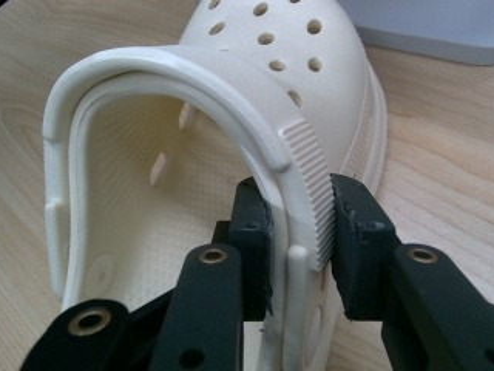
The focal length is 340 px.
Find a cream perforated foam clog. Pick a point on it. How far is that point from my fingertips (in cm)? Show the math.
Where the fingertips would meet: at (297, 204), depth: about 11.2 cm
Cream perforated foam clog: at (241, 104), depth: about 7.9 cm
Forward = object depth - fingertip depth = 7.9 - 11.2 = -3.3 cm
Right of the fingertips: about -1.6 cm
Down from the fingertips: about -2.6 cm
Distance = sqrt(forward^2 + right^2 + down^2) = sqrt((-3.3)^2 + (-1.6)^2 + (-2.6)^2) = 4.5 cm
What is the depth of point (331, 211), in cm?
8.8
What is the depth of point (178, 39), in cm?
26.7
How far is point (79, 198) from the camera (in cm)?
11.6
